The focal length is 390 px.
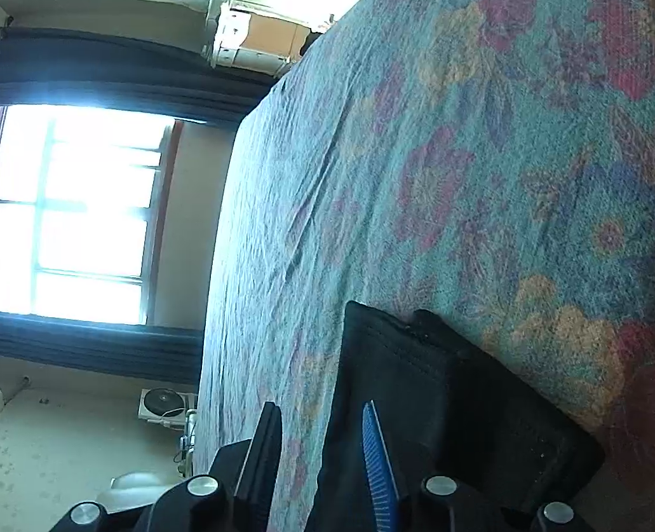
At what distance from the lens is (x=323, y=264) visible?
0.395 m

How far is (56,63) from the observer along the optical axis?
216.6cm

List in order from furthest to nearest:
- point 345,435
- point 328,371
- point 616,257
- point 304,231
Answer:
1. point 304,231
2. point 328,371
3. point 345,435
4. point 616,257

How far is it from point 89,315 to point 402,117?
342.9cm

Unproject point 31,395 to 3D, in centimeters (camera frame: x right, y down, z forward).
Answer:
(-266.0, 105.8, 260.0)

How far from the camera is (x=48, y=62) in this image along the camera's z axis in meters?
2.142

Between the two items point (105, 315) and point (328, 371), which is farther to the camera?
point (105, 315)

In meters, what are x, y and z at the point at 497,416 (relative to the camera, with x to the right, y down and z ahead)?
(0.071, 0.060, 0.142)

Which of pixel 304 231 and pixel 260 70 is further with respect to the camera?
pixel 260 70

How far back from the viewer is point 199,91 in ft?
8.489

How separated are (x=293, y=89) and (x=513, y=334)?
0.695 meters

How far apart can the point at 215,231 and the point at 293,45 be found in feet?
5.220

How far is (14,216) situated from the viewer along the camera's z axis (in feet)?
8.394

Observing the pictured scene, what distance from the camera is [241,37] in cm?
204.4

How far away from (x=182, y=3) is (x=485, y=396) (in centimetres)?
296.1

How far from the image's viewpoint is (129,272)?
3.000 m

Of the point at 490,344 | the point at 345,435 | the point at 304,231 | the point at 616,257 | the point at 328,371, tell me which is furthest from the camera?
the point at 304,231

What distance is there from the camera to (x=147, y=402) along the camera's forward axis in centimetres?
268.7

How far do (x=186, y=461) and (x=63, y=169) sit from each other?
251.2 centimetres

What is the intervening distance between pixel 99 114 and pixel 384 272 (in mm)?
3297

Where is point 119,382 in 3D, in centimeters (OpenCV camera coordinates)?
(-182.7, 96.9, 294.3)

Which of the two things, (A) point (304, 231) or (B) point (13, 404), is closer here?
(A) point (304, 231)

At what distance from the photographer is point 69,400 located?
2.742 m
